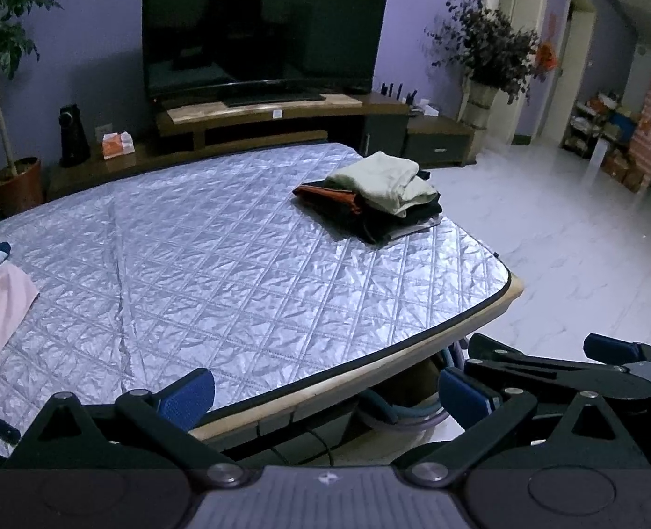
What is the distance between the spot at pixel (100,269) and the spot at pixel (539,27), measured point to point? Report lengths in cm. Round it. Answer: Around 354 centimeters.
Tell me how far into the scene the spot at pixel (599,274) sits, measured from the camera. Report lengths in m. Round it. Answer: Around 1.42 meters.
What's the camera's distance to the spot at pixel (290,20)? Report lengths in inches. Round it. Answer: Around 47 inches.
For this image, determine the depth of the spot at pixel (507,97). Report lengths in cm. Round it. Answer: Its depth is about 205 centimeters.
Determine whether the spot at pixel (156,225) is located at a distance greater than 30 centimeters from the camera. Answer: Yes.
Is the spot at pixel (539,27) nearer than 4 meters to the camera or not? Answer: Yes.
